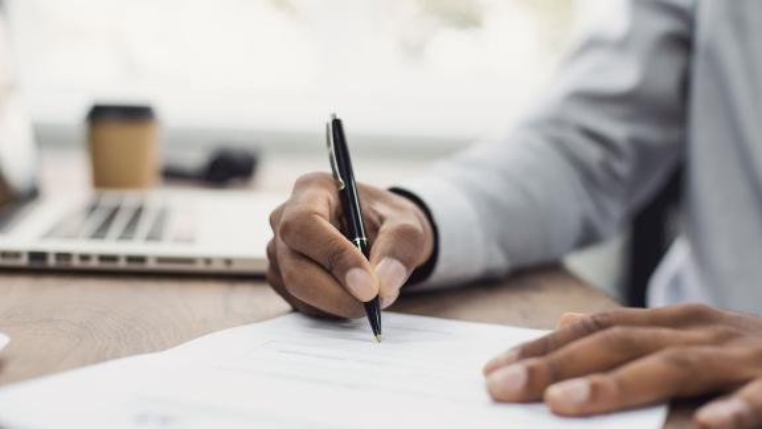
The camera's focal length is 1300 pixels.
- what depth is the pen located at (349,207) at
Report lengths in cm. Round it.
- Somewhere near 78 centimetres.
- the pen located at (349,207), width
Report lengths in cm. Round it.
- 1 centimetre, roughly.
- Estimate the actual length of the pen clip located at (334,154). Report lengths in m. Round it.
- Looks like 0.05 metres.
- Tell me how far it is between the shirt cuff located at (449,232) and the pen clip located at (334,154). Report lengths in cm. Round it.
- Around 11 centimetres, point to point.
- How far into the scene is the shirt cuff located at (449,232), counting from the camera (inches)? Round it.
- Approximately 34 inches.
